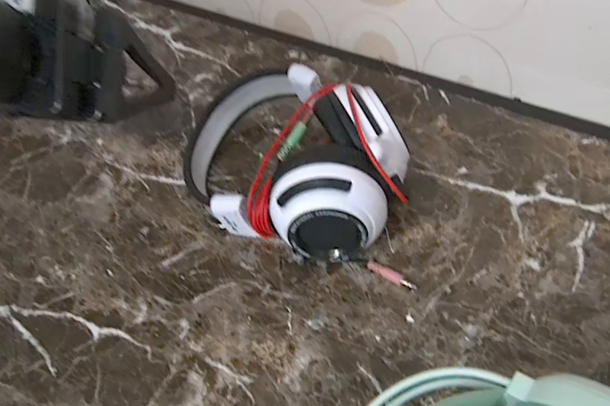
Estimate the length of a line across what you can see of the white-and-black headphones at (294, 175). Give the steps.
True span ~ 13.1 cm
Edge pixels: (274, 237), (326, 84)
Apparent span = sqrt((326 - 274)**2 + (237 - 84)**2) = 162 px
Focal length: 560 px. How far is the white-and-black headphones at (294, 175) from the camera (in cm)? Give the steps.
Depth = focal length * true span / apparent span = 560 * 13.1 / 162 = 45.3 cm
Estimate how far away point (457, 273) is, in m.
0.487
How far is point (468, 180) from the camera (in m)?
0.531
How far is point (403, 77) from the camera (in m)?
0.605
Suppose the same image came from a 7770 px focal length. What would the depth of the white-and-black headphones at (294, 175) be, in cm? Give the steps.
Depth = focal length * true span / apparent span = 7770 * 13.1 / 162 = 628.3 cm
